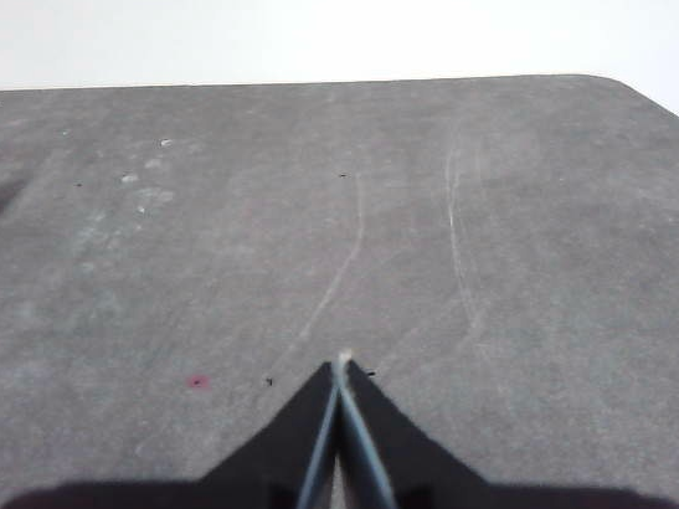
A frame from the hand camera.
Question: So how far away from us is the point at (596, 411) in this picture?
Answer: 0.273 m, roughly.

Question: Need depth of the point at (222, 412) from the camera.
Answer: Somewhere near 0.273 m.

Question: Camera distance of the point at (61, 431)?
Answer: Around 0.264 m.

Question: Please estimate how far the point at (596, 411) lies from the point at (418, 463).
Answer: Best guess: 0.226 m.

